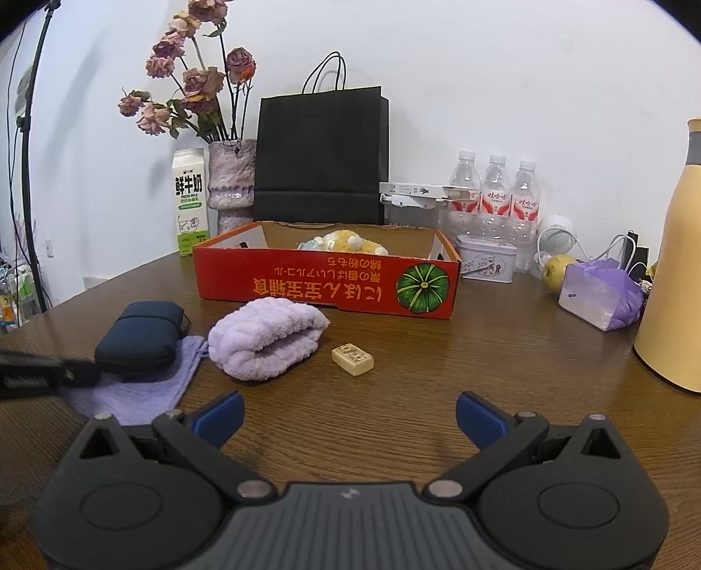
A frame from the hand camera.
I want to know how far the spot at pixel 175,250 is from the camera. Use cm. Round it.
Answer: The depth is 84 cm.
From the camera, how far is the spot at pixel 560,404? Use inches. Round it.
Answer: Around 9 in.
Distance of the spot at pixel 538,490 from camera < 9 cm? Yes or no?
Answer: Yes.
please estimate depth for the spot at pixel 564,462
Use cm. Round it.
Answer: Close to 6 cm.
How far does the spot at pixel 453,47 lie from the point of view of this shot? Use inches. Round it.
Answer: It's 19 in away.
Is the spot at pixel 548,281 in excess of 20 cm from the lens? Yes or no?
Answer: Yes.
